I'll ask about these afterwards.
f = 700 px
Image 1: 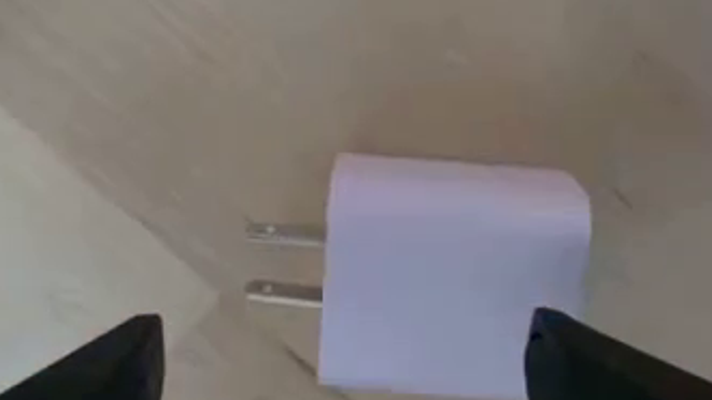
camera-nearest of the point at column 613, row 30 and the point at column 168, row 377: The point at column 613, row 30
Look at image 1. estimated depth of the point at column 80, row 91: 0.136m
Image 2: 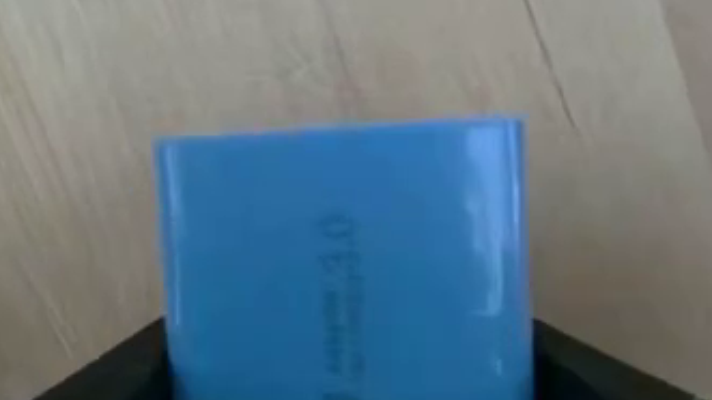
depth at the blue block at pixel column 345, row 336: 0.082m
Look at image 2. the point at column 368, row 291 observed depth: 0.082m
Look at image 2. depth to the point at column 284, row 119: 0.103m
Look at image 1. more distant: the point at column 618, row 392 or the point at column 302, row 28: The point at column 302, row 28
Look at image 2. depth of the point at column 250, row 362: 0.082m
